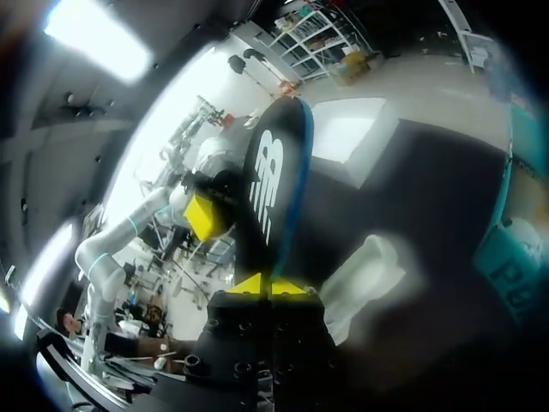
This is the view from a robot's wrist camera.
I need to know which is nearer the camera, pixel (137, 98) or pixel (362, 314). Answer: pixel (362, 314)
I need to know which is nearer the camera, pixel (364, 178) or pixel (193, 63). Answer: pixel (364, 178)
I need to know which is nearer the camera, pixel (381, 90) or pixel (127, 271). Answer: pixel (381, 90)
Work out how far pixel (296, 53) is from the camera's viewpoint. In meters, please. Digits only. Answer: 3.48
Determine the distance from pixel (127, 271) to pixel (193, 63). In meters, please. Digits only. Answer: 5.37
